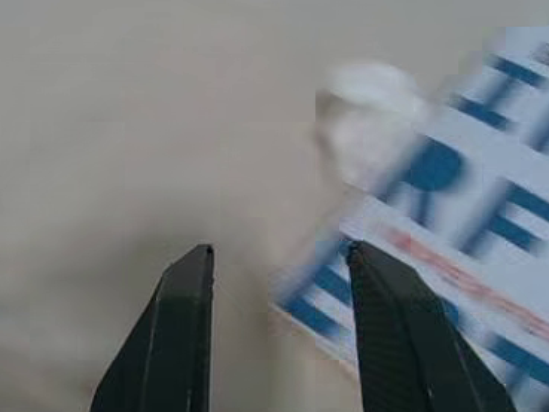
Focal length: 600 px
How far are the small crumpled white scrap seen at (369, 97) and pixel (359, 198) from each other?
Options: 6 cm | 5 cm
5 cm
Please verify whether the lens is less than 50 cm from the small crumpled white scrap seen at (369, 97).
Options: No | Yes
Yes
Pixel (386, 281) vs pixel (339, 124), which is nearer the lens?
Options: pixel (386, 281) | pixel (339, 124)
pixel (386, 281)
What's the camera depth reading for pixel (359, 198)?
Options: 14 cm | 26 cm
26 cm
Can you tell how far pixel (313, 195) is from the camera?
Options: 83 cm | 39 cm | 27 cm | 57 cm
27 cm
How far would I have to move to get from pixel (313, 195) to pixel (362, 179) in a straight line?
Options: 1 cm | 2 cm
2 cm
